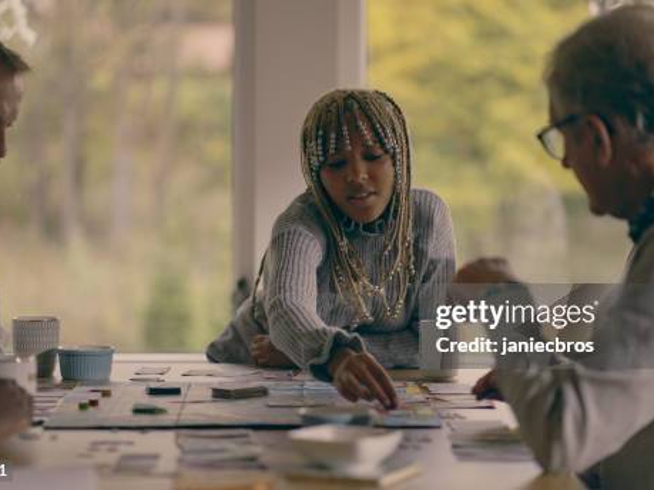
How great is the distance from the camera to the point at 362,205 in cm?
263

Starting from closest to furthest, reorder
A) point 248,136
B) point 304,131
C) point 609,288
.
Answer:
point 609,288 < point 304,131 < point 248,136

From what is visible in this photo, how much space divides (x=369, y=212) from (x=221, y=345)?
470 millimetres

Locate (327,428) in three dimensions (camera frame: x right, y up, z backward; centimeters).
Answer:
(0, -25, -159)

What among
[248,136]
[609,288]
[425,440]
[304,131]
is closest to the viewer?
[425,440]

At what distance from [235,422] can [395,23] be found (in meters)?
2.02

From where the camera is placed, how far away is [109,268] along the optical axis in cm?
370

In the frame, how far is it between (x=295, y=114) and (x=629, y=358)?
2.06m

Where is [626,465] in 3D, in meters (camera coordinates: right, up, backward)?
(0.45, -0.33, -1.77)

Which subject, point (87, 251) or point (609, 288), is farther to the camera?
point (87, 251)

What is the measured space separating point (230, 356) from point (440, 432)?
3.22 ft

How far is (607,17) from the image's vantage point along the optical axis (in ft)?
5.48

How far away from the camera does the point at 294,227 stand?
2.59 metres

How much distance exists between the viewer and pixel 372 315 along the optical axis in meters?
2.68

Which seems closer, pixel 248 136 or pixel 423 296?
pixel 423 296

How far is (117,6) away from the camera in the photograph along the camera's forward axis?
361 cm

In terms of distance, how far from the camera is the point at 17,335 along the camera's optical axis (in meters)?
2.47

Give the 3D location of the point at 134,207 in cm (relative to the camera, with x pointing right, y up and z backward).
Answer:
(-60, 12, -368)

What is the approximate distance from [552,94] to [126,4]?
7.05 ft

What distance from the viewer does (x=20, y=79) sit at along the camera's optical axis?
268 centimetres

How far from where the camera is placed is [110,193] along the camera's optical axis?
369 cm

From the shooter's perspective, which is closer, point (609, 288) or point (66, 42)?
point (609, 288)

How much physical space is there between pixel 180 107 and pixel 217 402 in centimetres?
176
